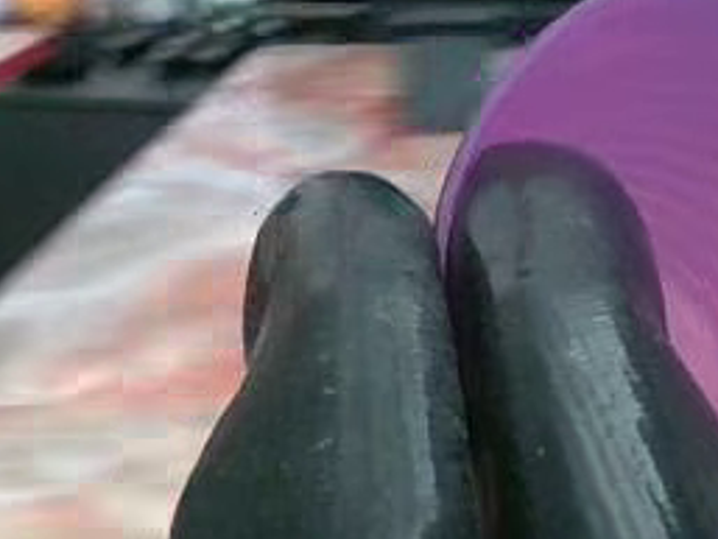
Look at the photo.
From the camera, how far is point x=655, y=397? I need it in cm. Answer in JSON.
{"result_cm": 6.8}
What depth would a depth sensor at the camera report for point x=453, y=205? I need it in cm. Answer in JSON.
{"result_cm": 10.0}
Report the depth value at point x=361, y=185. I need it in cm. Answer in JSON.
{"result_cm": 9.9}
